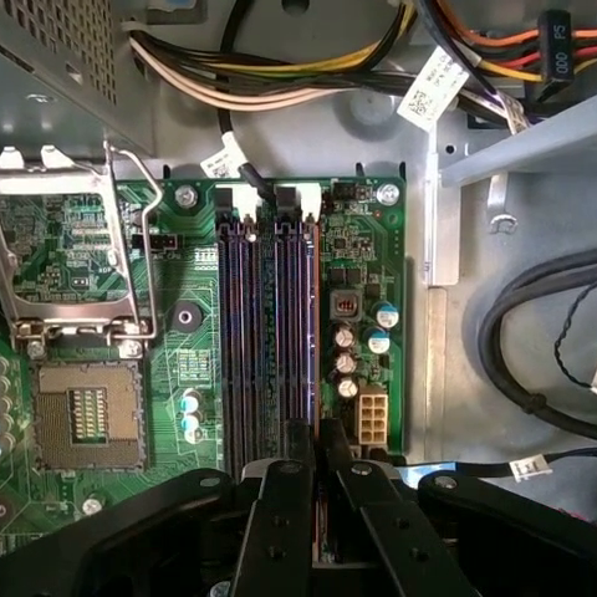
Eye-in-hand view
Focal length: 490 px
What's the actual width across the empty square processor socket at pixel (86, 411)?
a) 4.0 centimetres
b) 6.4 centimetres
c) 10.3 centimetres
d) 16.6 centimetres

a

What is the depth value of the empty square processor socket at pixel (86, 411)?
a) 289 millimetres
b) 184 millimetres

b

